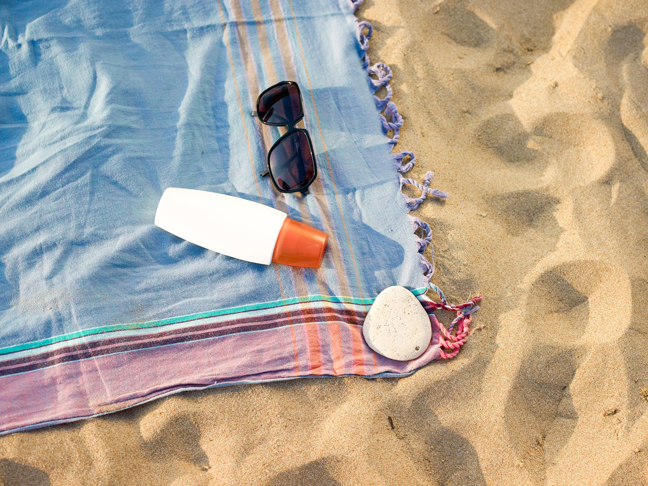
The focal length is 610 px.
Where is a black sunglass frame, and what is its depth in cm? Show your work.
Pixel: (286, 135)
Endpoints: (279, 82), (296, 191)
Size in pixels = sqrt((296 - 279)^2 + (191 - 82)^2) = 110 px
Real size ≈ 13.6 cm
Depth = focal length * real size / size in pixels = 610 * 13.6 / 110 = 75.4 cm
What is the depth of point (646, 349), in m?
0.708
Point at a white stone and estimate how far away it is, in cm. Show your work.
Pixel: (397, 325)
Endpoints: (385, 289), (409, 359)
Size in pixels = sqrt((409 - 385)^2 + (359 - 289)^2) = 74 px
Real size ≈ 8.6 cm
Depth = focal length * real size / size in pixels = 610 * 8.6 / 74 = 70.9 cm
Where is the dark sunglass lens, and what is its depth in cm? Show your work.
Pixel: (292, 162)
Endpoints: (290, 190), (295, 131)
Size in pixels = sqrt((295 - 290)^2 + (190 - 131)^2) = 59 px
Real size ≈ 7.1 cm
Depth = focal length * real size / size in pixels = 610 * 7.1 / 59 = 73.4 cm
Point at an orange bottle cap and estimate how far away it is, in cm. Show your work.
Pixel: (299, 245)
Endpoints: (277, 242), (325, 248)
Size in pixels = sqrt((325 - 277)^2 + (248 - 242)^2) = 48 px
Real size ≈ 5.6 cm
Depth = focal length * real size / size in pixels = 610 * 5.6 / 48 = 71.2 cm
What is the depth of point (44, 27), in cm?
77.9
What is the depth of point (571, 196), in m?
0.764
